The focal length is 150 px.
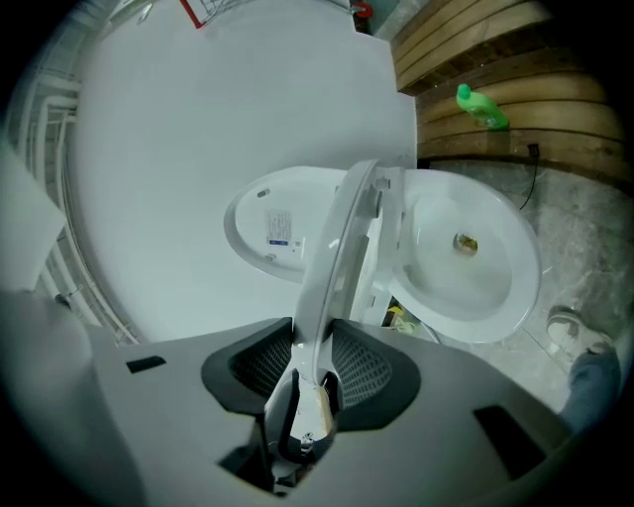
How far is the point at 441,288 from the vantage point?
1.243 ft

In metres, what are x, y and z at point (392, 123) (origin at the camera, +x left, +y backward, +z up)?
(-0.361, -0.519, 0.587)

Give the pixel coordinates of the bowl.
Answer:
(470, 248)

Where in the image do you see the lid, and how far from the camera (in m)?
(277,229), 0.581 m

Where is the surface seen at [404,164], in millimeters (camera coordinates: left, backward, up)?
(-439, -607, 418)

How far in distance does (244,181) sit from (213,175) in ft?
0.457

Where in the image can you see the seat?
[337, 258]

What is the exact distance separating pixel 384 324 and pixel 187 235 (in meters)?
1.422

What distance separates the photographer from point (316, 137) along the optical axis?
52.4 centimetres

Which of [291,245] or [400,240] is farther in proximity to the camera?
[291,245]

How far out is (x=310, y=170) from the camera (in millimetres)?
440

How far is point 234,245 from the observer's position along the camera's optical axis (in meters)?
0.600

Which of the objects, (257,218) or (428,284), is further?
(257,218)

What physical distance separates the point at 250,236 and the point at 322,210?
1.054ft

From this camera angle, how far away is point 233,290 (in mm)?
737

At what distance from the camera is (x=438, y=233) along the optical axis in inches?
16.83

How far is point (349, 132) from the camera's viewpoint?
20.78 inches

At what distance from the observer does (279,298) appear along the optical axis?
808 millimetres

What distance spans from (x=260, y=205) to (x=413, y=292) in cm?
59.1
